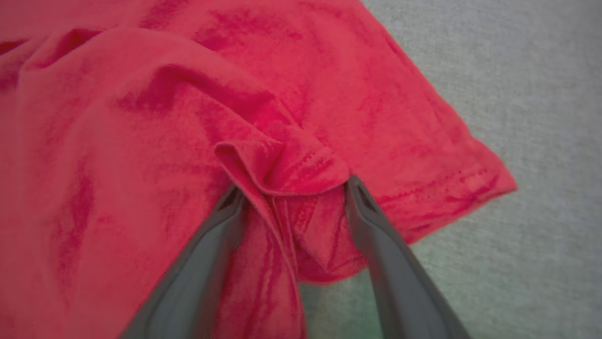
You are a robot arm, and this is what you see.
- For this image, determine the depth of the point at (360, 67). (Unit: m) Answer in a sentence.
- The camera is separated from the point at (360, 67) by 0.110 metres.
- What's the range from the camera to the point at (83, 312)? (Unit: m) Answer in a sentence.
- The distance from the camera to the point at (83, 312) comes out to 0.085 metres.
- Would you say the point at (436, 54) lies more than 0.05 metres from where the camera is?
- yes
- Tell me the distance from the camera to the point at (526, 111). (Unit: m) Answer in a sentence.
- In camera coordinates, the point at (526, 111) has a depth of 0.102 metres.
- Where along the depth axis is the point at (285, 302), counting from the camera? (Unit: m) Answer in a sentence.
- The z-distance from the camera to the point at (285, 302) is 0.083 metres.
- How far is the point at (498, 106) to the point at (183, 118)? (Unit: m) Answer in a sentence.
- A straight line from the point at (498, 106) to the point at (183, 118) would be 0.143 metres long.
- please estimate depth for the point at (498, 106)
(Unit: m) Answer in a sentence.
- The depth of the point at (498, 106) is 0.103 metres.
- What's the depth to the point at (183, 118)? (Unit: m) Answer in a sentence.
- Relative to the camera, the point at (183, 118) sits at a depth of 0.100 metres.
